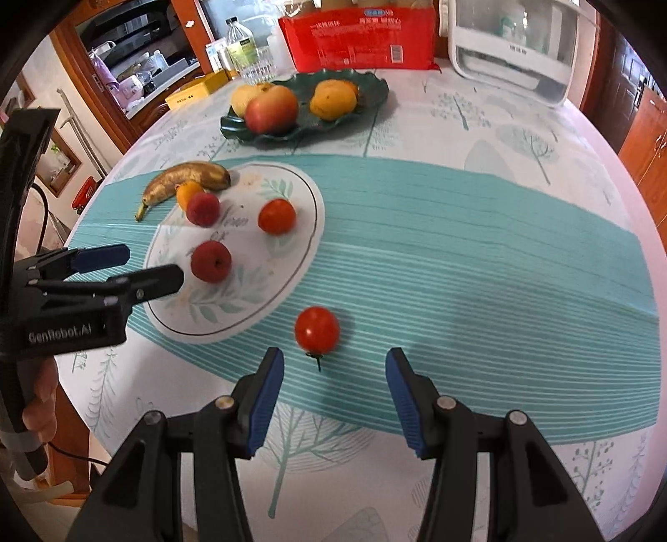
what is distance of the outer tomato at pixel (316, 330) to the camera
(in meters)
0.139 meters
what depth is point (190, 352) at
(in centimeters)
17.0 centimeters
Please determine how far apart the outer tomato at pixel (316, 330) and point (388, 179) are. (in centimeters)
15.2 centimeters
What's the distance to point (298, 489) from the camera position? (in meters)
0.119 meters
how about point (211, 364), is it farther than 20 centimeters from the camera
No
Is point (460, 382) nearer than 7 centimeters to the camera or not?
No
